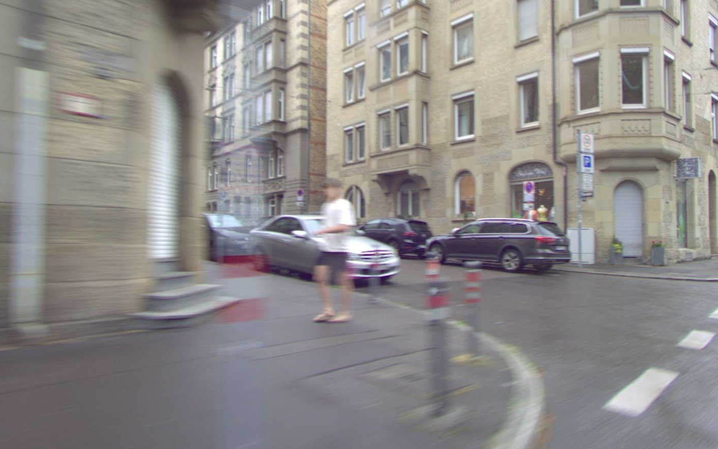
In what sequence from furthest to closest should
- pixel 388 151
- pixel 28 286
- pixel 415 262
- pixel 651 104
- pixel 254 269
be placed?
pixel 388 151 > pixel 651 104 > pixel 415 262 > pixel 254 269 > pixel 28 286

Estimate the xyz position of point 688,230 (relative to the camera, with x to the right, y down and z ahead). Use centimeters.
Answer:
(1254, 19, 1966)

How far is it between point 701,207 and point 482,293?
597 inches

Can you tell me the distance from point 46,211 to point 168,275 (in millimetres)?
1665

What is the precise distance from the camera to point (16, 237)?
4.86 metres

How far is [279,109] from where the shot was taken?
33484 millimetres

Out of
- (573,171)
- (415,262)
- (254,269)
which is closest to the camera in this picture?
(254,269)

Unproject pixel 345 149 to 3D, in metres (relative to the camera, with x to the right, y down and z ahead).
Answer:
(-0.75, -4.10, 28.75)

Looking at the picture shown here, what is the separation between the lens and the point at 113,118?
5.49 meters

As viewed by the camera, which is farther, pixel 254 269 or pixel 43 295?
pixel 254 269

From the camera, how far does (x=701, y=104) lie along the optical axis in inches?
794

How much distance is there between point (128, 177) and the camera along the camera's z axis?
5.57 m

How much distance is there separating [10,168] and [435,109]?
20117 millimetres

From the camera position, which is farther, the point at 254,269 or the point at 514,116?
the point at 514,116

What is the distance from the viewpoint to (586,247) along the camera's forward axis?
1732 centimetres

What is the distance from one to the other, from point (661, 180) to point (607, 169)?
1.76 m

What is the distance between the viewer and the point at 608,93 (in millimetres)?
16896

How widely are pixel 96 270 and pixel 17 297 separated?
743mm

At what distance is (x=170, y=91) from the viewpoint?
278 inches

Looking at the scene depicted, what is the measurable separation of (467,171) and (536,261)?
8486mm

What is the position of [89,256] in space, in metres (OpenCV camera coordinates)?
(-2.83, 0.32, 5.28)

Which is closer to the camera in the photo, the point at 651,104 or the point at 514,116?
the point at 651,104

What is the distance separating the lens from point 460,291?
9672mm
